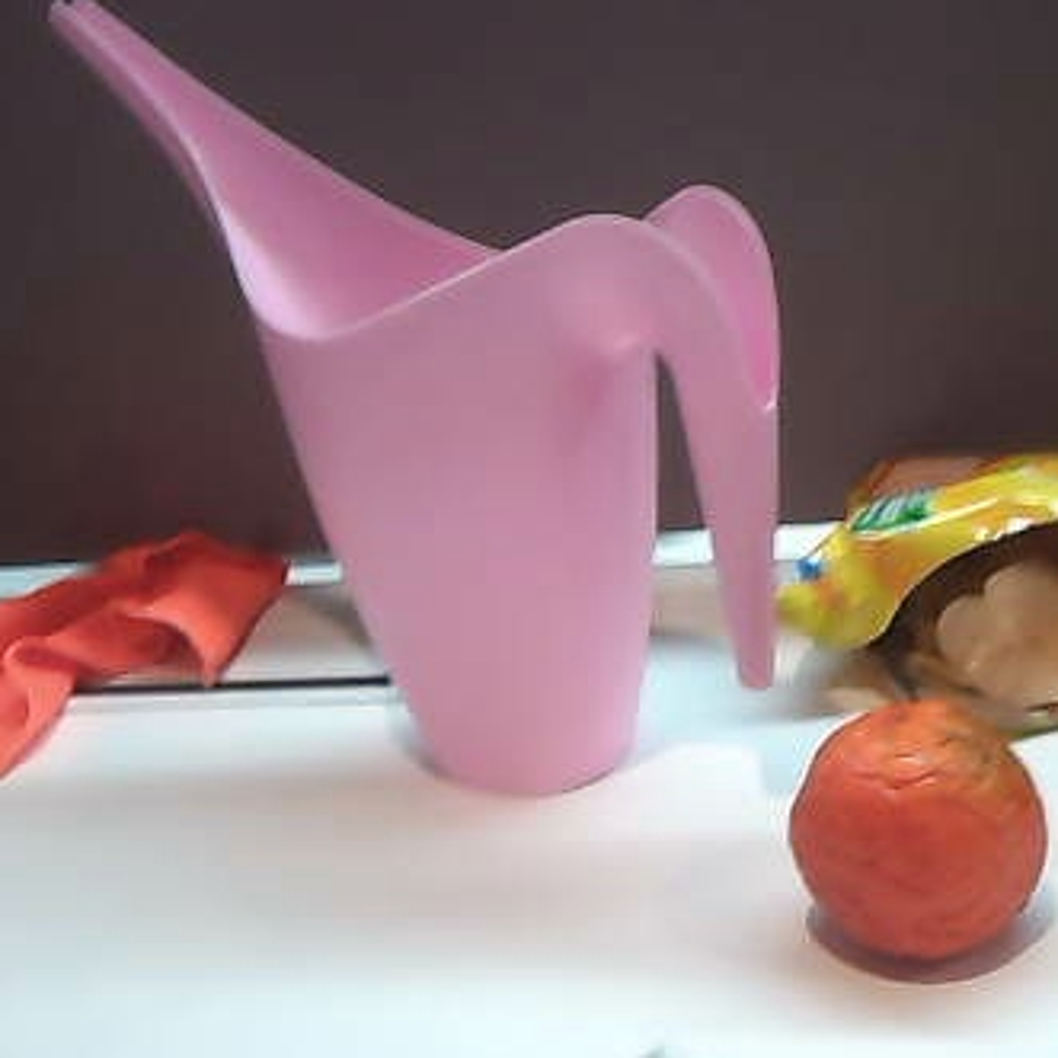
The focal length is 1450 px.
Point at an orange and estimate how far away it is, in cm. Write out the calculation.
Location: (922, 832)
Endpoints: (875, 711), (964, 957)
Size in pixels = √((964 - 875)² + (957 - 711)²) = 262 px
Real size ≈ 7.4 cm
Distance = focal length × real size / size in pixels = 1450 × 7.4 / 262 = 41.0 cm
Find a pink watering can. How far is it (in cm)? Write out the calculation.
Location: (506, 481)
Endpoints: (283, 412), (717, 192)
Size in pixels = √((717 - 283)² + (412 - 192)²) = 487 px
Real size ≈ 17.0 cm
Distance = focal length × real size / size in pixels = 1450 × 17.0 / 487 = 50.6 cm
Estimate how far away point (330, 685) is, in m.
0.675
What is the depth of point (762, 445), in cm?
45.4
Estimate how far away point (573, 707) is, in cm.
53.6
